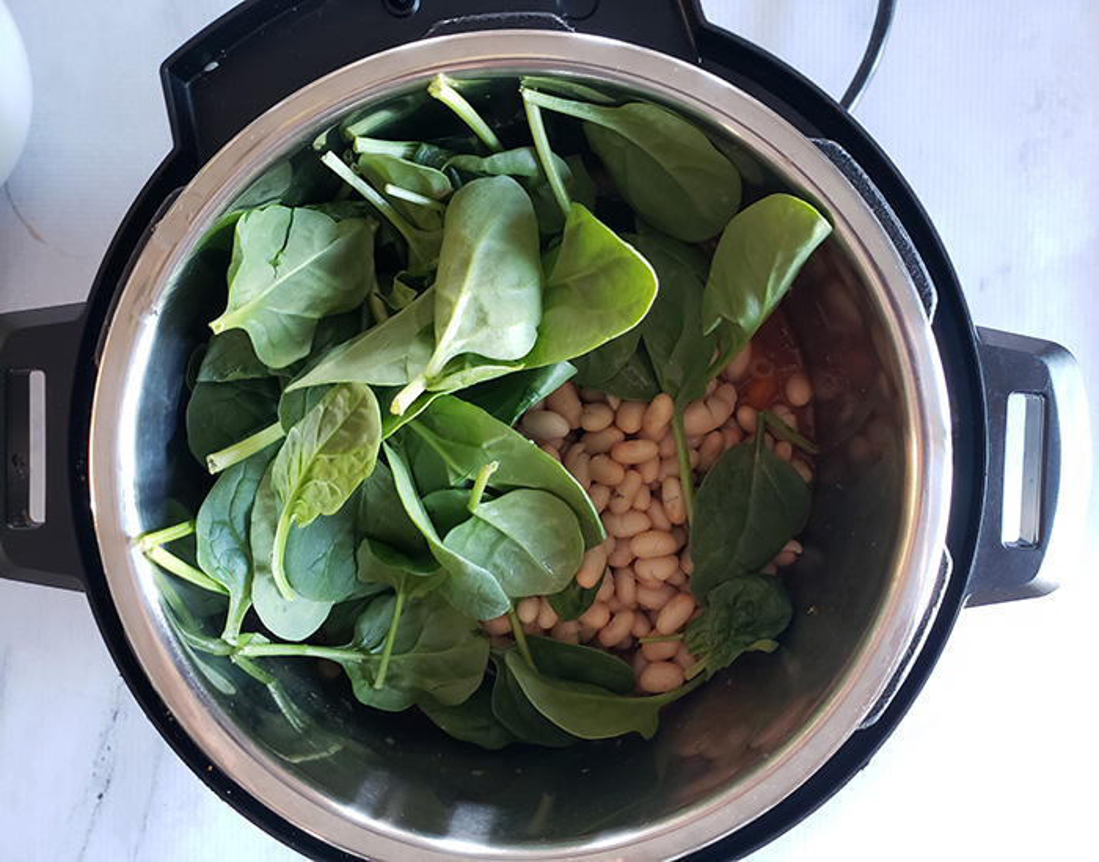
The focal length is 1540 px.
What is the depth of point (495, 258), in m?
0.458
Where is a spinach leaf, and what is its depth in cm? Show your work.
Location: (484, 280)
Endpoints: (402, 412), (512, 179)
Size in pixels = √((512 − 402)² + (412 − 179)²) = 258 px
True size ≈ 7.6 cm
Depth = focal length × true size ÷ size in pixels = 1540 × 7.6 ÷ 258 = 45.4 cm
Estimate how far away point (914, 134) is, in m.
0.583
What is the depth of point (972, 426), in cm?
48.4
